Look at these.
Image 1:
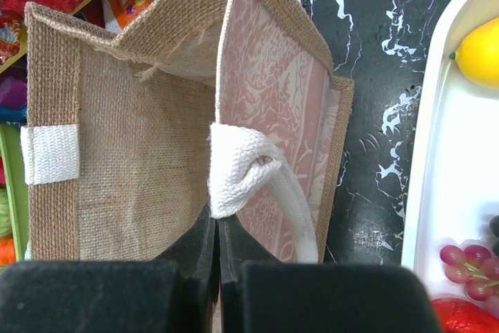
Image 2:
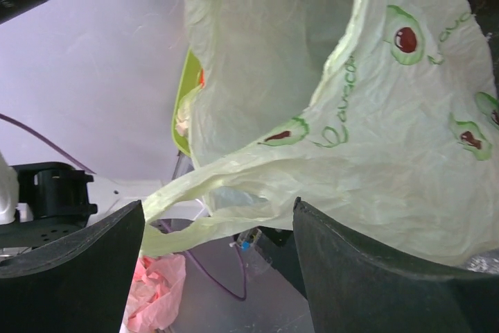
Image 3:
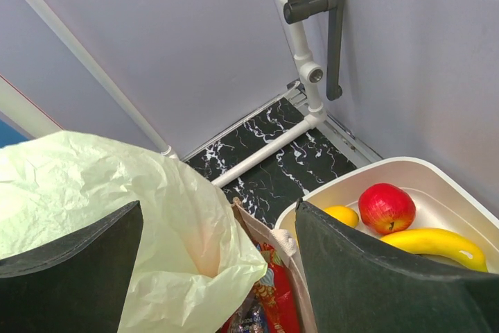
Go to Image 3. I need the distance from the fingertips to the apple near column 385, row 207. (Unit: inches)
approximately 15.6 inches
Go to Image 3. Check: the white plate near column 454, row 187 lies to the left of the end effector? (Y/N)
N
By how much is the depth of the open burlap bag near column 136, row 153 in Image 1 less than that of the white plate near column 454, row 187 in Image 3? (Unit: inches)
8.8 inches
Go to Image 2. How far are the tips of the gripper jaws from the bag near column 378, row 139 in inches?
approximately 6.2 inches
